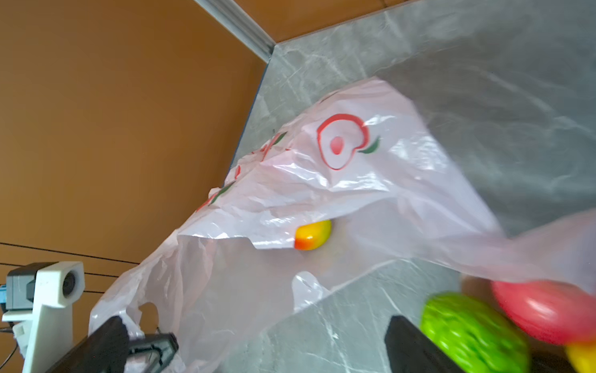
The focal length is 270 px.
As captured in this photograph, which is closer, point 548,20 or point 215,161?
point 548,20

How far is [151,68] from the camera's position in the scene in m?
0.557

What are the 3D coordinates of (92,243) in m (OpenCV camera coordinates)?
(-0.450, 0.117, 0.536)

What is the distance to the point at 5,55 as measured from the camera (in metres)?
0.389

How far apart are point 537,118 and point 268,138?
0.433 m

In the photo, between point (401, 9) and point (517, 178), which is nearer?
point (517, 178)

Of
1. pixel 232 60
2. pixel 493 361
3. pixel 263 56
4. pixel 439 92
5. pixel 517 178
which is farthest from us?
pixel 263 56

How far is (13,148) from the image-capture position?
16.42 inches

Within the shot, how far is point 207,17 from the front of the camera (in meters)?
0.628

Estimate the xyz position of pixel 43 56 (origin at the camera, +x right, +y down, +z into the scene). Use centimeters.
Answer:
(-46.6, -22.3, 42.4)

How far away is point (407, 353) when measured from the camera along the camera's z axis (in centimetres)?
9.1

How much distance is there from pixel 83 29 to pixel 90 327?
52.4cm

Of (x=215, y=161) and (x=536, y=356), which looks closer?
(x=536, y=356)

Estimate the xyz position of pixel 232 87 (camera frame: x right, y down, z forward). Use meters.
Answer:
(-0.183, -0.253, 0.706)

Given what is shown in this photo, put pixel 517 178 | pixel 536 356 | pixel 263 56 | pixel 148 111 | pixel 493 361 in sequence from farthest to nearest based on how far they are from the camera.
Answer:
pixel 263 56
pixel 148 111
pixel 517 178
pixel 536 356
pixel 493 361

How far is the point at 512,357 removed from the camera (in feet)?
0.692

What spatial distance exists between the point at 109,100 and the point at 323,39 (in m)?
0.474

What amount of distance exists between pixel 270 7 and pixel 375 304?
0.617m

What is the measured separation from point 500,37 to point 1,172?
799 millimetres

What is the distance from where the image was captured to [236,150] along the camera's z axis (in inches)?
29.50

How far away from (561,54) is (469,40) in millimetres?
99

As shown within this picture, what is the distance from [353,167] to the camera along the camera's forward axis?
0.840 ft

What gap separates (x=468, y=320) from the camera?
0.221 m
